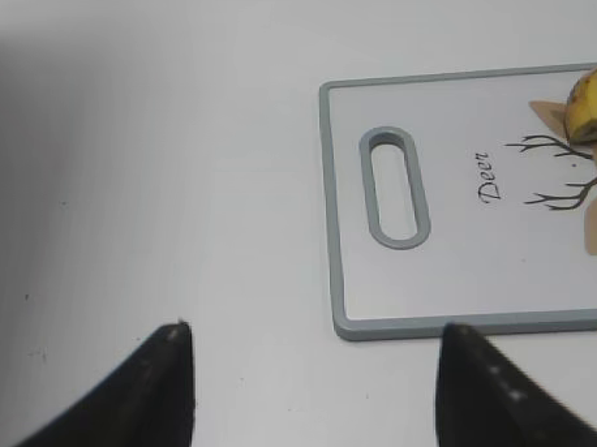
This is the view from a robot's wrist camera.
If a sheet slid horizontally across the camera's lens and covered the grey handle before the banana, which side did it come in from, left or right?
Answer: left
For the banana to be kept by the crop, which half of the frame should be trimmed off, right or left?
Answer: left
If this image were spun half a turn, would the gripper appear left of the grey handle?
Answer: no
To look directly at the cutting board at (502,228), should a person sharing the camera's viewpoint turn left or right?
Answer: right
